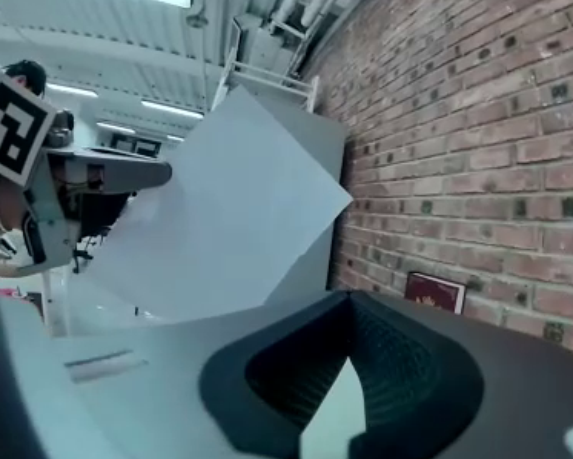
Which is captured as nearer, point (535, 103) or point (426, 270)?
point (535, 103)

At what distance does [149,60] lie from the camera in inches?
101.66

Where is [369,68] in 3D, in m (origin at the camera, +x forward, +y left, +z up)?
(0.854, -0.354, 0.743)

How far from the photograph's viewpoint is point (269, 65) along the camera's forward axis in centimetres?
207.3

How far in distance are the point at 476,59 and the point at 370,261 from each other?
72.1 centimetres

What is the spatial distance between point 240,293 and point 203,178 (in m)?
0.127

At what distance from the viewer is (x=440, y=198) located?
1.658 feet

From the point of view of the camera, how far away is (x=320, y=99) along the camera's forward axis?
4.728 ft

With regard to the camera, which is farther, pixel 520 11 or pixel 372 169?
pixel 372 169

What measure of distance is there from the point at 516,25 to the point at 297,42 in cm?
187.4

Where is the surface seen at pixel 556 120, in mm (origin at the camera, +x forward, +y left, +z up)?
(207, -486, 177)

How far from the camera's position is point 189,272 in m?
0.252

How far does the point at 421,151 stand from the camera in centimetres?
56.8

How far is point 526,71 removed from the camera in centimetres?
24.1

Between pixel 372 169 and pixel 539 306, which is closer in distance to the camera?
pixel 539 306

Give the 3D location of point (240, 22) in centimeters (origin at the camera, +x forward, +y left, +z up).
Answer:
(161.5, 53.5, 179.2)

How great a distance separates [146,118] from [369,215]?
4870 millimetres

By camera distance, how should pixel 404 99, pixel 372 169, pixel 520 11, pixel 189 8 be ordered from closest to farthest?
pixel 520 11, pixel 404 99, pixel 372 169, pixel 189 8

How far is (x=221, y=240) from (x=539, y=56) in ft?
2.205

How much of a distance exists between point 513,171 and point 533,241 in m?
0.151

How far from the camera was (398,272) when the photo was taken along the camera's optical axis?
0.650 meters

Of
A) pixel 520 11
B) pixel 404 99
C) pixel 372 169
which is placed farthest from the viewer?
pixel 372 169

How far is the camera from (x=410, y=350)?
67 millimetres
